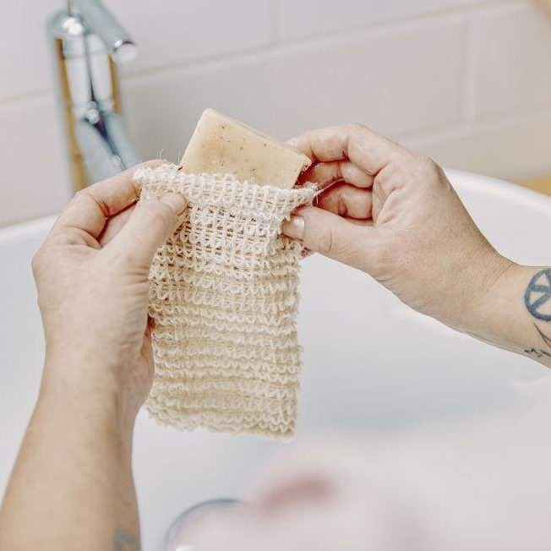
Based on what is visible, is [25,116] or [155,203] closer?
[155,203]

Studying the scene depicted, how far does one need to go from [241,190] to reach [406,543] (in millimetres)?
355

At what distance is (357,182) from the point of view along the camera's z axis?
2.12 ft

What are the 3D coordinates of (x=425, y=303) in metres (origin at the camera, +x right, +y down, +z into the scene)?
(0.10, 0.02, 0.60)

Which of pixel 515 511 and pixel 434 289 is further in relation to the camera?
pixel 515 511

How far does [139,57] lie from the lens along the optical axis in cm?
76

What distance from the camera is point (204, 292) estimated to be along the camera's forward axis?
0.59m

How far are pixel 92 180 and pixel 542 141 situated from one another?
0.54m

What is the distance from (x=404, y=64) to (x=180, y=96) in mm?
233

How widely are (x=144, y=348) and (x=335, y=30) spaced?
0.39 m

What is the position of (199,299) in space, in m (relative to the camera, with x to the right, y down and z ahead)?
(-0.05, 0.02, 0.59)

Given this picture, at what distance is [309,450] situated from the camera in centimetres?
80

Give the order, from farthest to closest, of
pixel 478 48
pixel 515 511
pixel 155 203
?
pixel 478 48
pixel 515 511
pixel 155 203

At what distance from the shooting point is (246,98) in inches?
32.2

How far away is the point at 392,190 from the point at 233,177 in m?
0.12

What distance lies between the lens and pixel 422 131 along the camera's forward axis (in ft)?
3.00

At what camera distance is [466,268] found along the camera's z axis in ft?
1.91

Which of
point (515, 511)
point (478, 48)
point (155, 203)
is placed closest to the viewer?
point (155, 203)

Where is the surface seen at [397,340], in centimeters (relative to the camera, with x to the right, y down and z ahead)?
(12, 6, 82)

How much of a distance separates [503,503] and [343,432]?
0.15 metres

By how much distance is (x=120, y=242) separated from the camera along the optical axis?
0.52m

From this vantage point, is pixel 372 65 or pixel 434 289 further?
pixel 372 65

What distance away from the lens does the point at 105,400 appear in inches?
19.0
